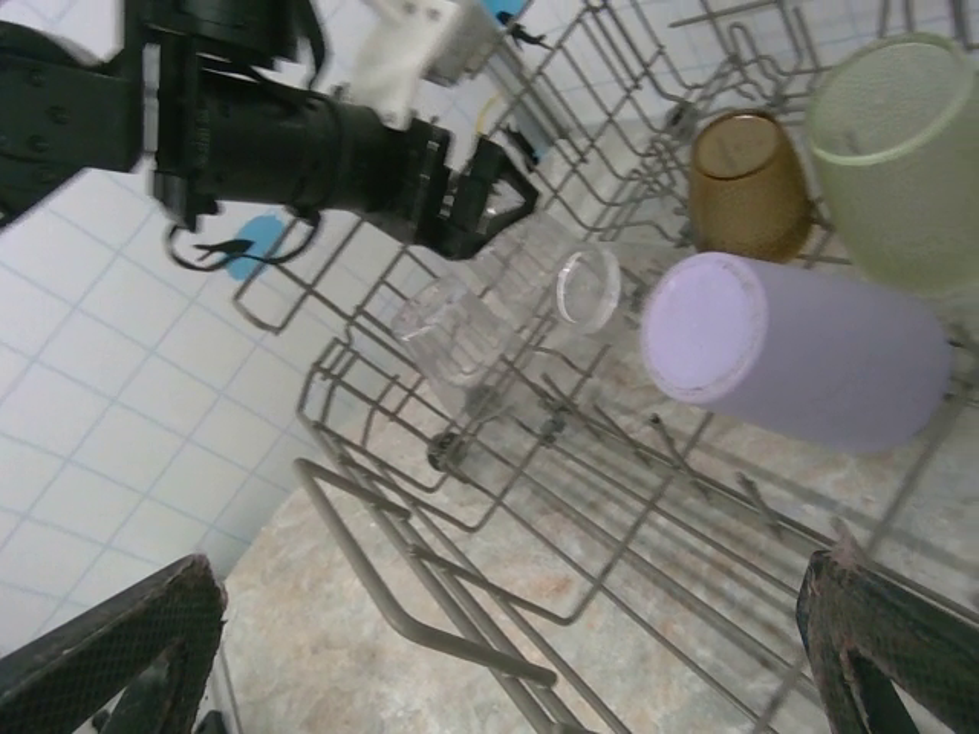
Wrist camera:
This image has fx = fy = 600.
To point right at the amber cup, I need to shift 13 centimetres right and 1 centimetre up.
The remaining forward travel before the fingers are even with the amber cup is 26 centimetres.
